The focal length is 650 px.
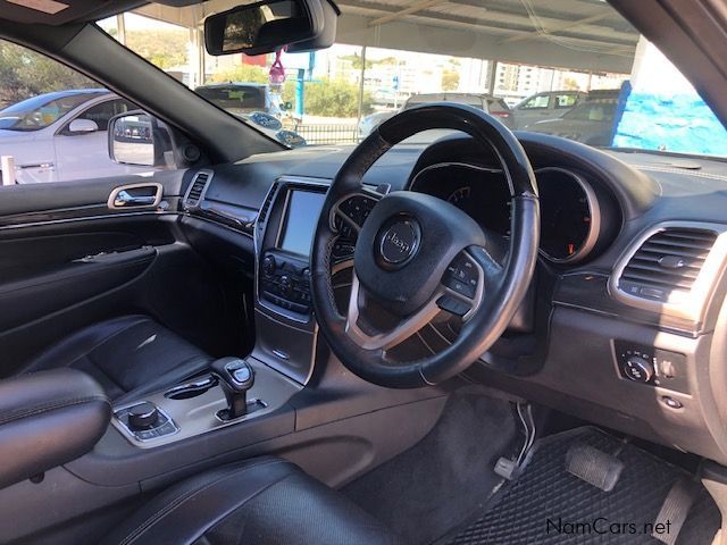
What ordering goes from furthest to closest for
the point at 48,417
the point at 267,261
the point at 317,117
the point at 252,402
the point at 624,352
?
the point at 317,117 → the point at 267,261 → the point at 252,402 → the point at 624,352 → the point at 48,417

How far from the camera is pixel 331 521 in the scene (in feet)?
4.76

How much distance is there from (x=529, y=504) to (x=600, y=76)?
75.1 inches

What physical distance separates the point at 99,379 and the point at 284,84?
1827 millimetres

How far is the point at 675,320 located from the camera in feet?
4.42

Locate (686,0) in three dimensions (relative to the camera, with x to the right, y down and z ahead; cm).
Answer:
(47, -39, 94)

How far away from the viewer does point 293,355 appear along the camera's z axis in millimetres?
2117

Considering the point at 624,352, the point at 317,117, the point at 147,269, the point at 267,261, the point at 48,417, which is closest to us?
the point at 48,417

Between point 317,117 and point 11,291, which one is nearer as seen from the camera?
point 11,291

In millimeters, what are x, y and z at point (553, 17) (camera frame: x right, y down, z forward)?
(952, -1276, 3252)

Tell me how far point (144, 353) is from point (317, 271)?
3.51ft

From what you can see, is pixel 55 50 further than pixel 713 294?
Yes

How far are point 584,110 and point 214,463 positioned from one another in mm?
1973

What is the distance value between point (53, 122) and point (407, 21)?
3.58m

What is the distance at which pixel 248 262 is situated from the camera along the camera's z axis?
2.66 metres

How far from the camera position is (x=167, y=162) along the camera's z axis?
311 cm

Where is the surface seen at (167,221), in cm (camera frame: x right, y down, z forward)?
(-92, -24, 306)

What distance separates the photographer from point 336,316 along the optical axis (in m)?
1.52

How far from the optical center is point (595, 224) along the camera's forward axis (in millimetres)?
1471

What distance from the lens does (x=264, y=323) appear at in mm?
2271

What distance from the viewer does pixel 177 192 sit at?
306 centimetres

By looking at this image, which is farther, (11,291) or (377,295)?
(11,291)

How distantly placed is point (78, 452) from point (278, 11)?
131 centimetres
